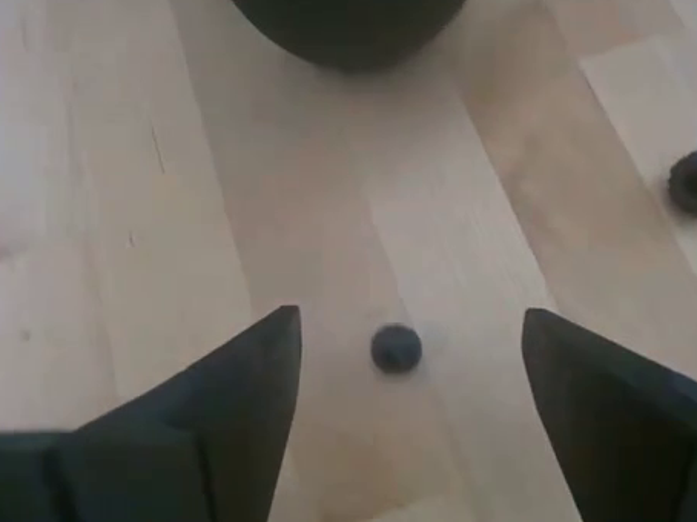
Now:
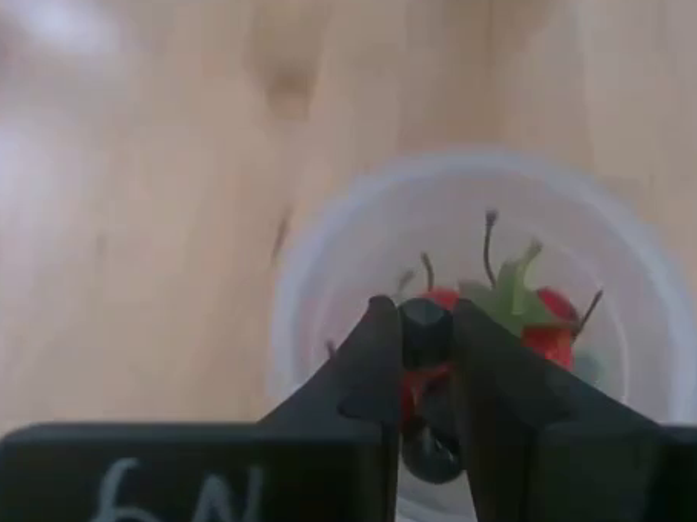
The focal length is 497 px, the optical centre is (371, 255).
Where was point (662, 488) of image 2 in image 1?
on the gripper
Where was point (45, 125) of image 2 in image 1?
out of view
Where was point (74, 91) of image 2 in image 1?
out of view
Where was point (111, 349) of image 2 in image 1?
out of view
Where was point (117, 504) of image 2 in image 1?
on the gripper
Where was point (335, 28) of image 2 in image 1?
out of view
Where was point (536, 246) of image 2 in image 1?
out of view
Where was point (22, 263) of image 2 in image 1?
out of view
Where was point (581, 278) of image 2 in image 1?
out of view
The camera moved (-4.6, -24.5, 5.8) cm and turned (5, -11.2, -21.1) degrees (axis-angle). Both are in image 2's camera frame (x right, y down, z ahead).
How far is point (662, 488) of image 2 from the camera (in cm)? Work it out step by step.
Match in image 1: it moves with the camera, so can't triangulate
Depth ≈ 3.8 cm
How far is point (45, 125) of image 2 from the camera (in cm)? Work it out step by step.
Match in image 1: out of view, so can't triangulate
Depth ≈ 27.0 cm
